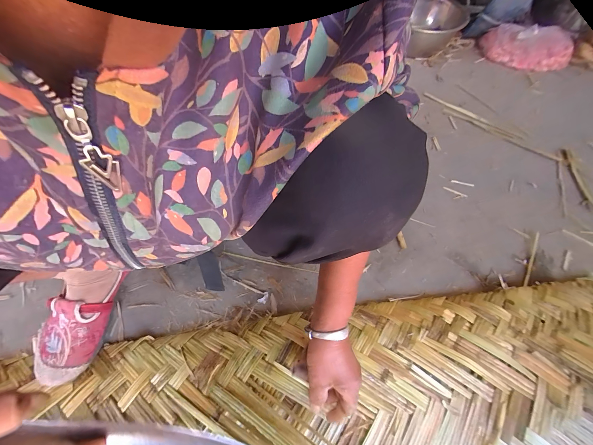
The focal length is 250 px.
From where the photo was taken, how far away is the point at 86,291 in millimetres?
381

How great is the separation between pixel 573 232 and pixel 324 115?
0.740 m

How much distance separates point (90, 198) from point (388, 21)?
0.175 metres

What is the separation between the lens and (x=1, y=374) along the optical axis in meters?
0.353

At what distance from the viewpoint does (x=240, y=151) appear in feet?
0.554

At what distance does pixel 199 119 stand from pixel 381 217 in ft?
0.395

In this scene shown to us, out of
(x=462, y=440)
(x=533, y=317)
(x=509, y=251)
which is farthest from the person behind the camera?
(x=509, y=251)

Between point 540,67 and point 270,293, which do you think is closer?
point 270,293

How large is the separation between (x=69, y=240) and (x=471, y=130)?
1035mm

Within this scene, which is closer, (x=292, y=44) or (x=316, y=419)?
(x=292, y=44)

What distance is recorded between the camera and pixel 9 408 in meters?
0.160

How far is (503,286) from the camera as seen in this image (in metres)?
0.475

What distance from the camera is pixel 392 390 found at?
0.373 metres

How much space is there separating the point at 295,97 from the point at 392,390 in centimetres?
42.3

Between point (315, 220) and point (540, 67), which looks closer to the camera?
point (315, 220)

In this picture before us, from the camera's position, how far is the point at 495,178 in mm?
640

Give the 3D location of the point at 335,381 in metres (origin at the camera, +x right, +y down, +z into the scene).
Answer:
(0.048, 0.195, 0.306)

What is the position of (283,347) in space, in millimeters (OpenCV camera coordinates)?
(-20, 197, 391)

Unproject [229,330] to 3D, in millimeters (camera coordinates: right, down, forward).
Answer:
(-111, 179, 413)

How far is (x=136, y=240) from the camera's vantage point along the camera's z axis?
162 millimetres

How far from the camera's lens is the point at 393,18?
118 mm

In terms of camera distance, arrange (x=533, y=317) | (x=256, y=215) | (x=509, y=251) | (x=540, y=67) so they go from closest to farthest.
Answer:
(x=256, y=215) → (x=533, y=317) → (x=509, y=251) → (x=540, y=67)

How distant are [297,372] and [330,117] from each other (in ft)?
1.102
